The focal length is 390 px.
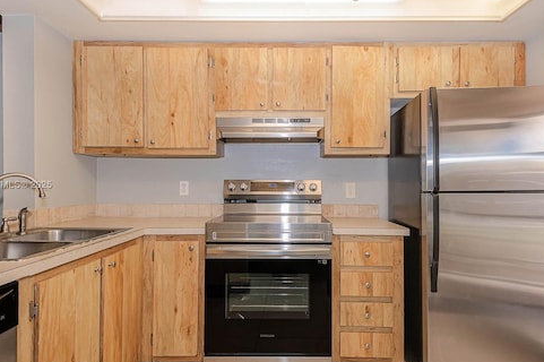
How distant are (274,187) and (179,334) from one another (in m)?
1.21

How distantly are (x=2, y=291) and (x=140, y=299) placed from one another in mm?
1237

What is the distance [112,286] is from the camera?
1.99 m

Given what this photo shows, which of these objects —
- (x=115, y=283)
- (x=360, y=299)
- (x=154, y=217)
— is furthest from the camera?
(x=154, y=217)

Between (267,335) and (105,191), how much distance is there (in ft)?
5.56

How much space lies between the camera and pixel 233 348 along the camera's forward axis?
236cm

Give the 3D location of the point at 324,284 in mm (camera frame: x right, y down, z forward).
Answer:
(314, 625, 2374)

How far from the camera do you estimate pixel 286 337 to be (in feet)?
7.75

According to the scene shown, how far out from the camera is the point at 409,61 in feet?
8.97

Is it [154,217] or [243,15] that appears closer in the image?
[243,15]

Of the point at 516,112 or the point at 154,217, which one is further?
the point at 154,217

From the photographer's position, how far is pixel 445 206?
7.05 feet

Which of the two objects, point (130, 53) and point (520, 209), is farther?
point (130, 53)

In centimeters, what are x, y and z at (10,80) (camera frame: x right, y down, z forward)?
(-154, -59, 232)

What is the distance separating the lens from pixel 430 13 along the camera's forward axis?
2445 millimetres

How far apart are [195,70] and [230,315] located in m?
1.64

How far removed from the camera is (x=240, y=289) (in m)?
2.38

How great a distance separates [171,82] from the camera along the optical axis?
274cm

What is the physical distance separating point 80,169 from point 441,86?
2.61 metres

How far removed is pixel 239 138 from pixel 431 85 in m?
1.38

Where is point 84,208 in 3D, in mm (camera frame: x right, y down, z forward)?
(-1376, 204, 2881)

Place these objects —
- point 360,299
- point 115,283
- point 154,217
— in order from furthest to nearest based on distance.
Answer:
point 154,217, point 360,299, point 115,283

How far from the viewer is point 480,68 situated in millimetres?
2725
